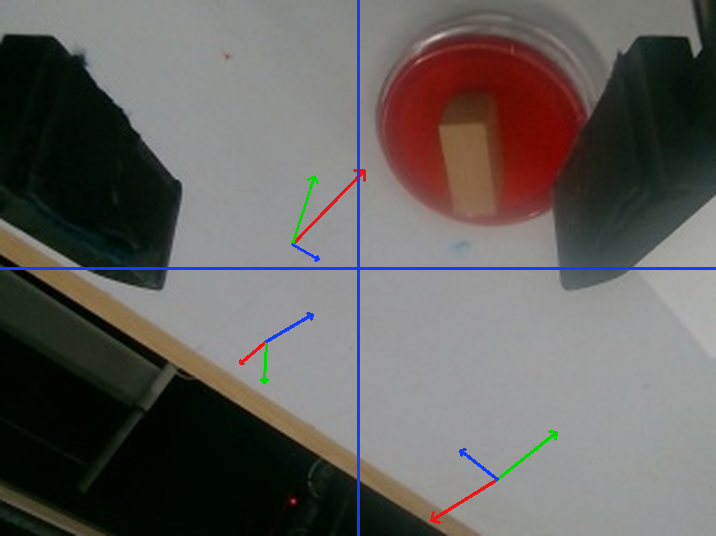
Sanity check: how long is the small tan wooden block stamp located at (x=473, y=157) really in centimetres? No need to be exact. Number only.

4

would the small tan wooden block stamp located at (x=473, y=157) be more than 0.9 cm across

Yes

